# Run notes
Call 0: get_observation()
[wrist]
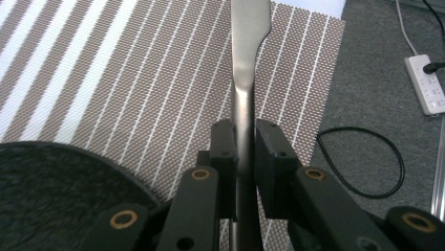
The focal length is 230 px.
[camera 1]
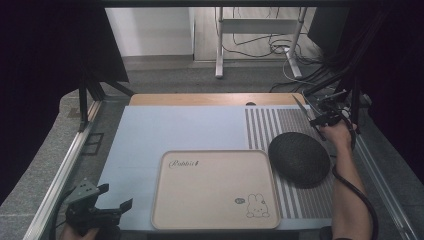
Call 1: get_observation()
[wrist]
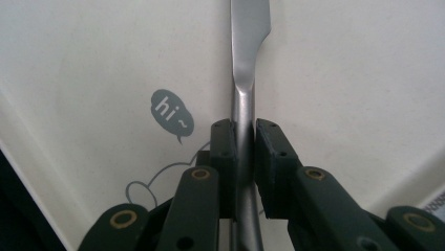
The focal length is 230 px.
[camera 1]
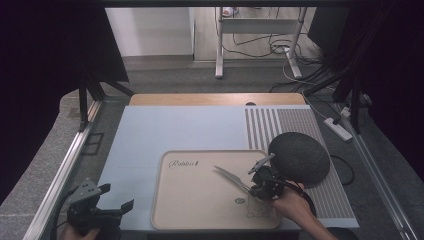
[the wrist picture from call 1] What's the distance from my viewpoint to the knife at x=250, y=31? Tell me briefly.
Maybe 10.2 centimeters.
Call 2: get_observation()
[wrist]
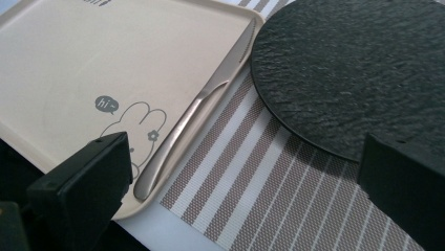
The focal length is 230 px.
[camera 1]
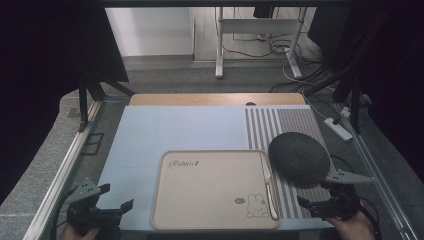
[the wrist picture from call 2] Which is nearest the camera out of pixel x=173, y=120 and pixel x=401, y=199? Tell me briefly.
Should be pixel x=401, y=199.
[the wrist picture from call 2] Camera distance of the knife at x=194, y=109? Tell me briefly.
About 22.9 centimeters.
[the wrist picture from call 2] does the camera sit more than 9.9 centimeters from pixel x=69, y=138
Yes.
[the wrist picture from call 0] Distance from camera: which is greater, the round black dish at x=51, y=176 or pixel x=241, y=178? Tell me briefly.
The round black dish at x=51, y=176, I'd say.
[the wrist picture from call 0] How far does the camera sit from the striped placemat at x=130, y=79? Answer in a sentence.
It's roughly 15.8 centimeters from the lens.
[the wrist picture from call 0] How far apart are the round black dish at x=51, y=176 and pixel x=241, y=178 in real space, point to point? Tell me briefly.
About 11.0 centimeters, straight-line.
